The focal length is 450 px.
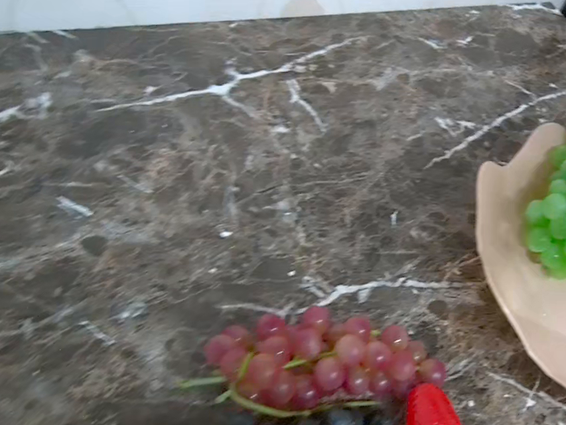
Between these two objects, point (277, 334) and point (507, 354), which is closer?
point (277, 334)

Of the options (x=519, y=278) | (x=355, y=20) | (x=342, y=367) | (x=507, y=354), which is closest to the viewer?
(x=342, y=367)

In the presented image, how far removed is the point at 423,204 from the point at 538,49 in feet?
1.052

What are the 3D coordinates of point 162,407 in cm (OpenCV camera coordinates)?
(-7.0, 11.0, 27.5)

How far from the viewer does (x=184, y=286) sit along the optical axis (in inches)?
12.76

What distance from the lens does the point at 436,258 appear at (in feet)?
1.142

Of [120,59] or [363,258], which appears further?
[120,59]

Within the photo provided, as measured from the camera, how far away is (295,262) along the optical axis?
0.339m

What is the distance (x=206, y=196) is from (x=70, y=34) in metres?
0.207

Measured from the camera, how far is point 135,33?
1.575ft

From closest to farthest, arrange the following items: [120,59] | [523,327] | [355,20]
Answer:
[523,327]
[120,59]
[355,20]

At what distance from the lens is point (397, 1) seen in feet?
1.842

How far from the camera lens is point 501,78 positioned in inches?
19.77

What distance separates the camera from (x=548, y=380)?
0.946 ft

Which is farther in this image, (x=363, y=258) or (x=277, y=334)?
(x=363, y=258)

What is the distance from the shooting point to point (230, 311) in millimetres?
314

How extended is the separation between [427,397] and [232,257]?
0.549 ft

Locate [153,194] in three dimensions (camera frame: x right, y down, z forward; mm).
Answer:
(-93, -10, 370)

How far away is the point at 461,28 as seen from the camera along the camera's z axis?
1.819ft

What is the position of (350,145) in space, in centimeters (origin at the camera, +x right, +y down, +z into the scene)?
(6.5, -5.6, 41.7)

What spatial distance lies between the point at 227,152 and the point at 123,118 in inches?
3.40

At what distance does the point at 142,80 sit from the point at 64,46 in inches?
2.87

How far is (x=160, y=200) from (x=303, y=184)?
11.0 centimetres
